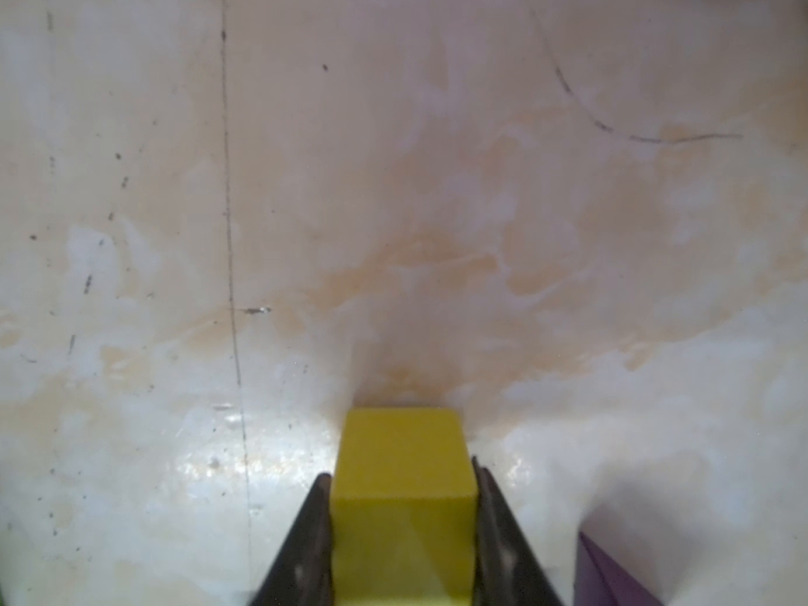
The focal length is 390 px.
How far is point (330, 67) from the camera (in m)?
0.09
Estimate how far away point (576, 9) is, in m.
0.09
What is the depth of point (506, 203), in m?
0.10
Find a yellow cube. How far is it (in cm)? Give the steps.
Location: (405, 486)
Opposite edges: (332, 521), (474, 519)
Apparent size = sqrt((474 - 332)**2 + (521 - 519)**2) = 142 px
True size ~ 2.8 cm
Distance = focal length * true size / apparent size = 390 * 2.8 / 142 = 7.7 cm
